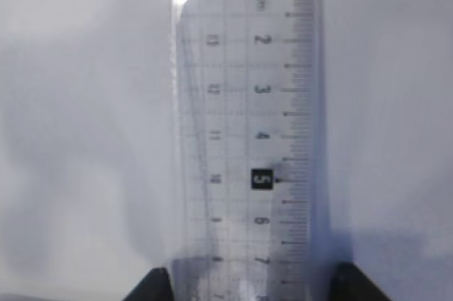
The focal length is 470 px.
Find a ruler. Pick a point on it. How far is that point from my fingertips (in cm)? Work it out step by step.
Where the fingertips would meet: pixel (248, 280), depth ≈ 12.1 cm
Ruler: pixel (244, 25), depth ≈ 9.7 cm
Forward = object depth − fingertip depth = 9.7 − 12.1 = -2.4 cm
Right of the fingertips ≈ -0.1 cm
Down from the fingertips ≈ -5.8 cm
Straight-line distance = √(forward² + right² + down²) = √((-2.4)² + (-0.1)² + (-5.8)²) = 6.3 cm
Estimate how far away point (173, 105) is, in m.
0.106
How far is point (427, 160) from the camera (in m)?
0.105
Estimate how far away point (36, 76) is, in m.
0.108
